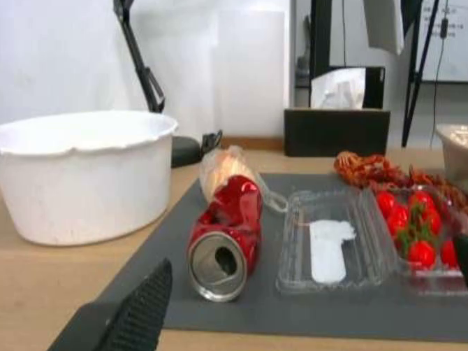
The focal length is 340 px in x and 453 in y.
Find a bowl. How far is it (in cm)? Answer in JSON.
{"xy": [83, 177], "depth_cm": 37.4}
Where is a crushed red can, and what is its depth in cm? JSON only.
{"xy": [225, 239], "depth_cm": 29.2}
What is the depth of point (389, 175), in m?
0.552
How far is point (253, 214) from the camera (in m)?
0.364
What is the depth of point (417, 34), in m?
2.467
